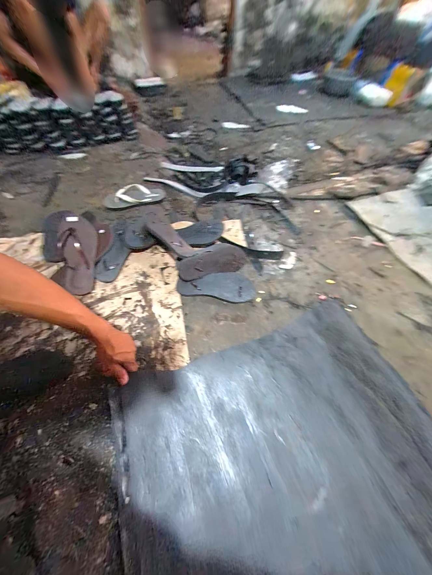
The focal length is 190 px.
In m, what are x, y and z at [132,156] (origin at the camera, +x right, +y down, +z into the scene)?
(-0.466, -0.730, 1.042)

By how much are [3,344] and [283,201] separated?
1108mm

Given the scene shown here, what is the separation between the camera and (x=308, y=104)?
5.860 feet

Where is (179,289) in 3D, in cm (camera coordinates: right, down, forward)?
(-11.8, 0.6, 61.2)

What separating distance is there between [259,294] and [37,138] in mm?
1433

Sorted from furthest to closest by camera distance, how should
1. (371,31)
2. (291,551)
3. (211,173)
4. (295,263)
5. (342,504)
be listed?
(371,31), (211,173), (295,263), (342,504), (291,551)

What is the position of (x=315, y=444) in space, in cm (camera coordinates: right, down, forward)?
(22.5, 35.8, 42.5)

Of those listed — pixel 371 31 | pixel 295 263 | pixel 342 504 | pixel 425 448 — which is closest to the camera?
pixel 342 504

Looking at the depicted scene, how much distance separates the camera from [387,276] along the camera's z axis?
0.690m

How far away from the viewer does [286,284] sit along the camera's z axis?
2.130 ft

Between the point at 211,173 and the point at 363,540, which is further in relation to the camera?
the point at 211,173

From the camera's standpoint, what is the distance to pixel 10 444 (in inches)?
15.58

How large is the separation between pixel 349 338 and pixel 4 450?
0.873m

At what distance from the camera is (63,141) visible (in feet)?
3.489

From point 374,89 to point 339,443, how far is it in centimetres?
216.9

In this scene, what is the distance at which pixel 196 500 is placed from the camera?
1.211 feet

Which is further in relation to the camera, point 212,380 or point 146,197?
point 146,197

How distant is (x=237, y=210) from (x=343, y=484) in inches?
34.84

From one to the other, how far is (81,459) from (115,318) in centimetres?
31.4

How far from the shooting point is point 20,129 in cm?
98.0

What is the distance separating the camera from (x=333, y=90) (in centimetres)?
167.5

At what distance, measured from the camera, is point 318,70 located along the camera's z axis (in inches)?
63.61
